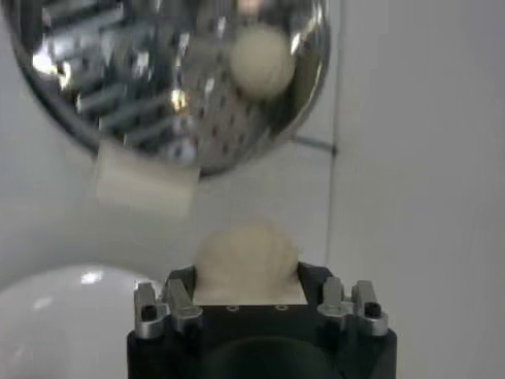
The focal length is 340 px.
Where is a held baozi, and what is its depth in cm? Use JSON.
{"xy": [246, 261], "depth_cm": 22.0}
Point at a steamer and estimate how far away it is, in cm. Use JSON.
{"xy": [160, 76], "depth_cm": 35.2}
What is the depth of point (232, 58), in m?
0.37
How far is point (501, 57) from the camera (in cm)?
70.5
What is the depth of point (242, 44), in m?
0.36
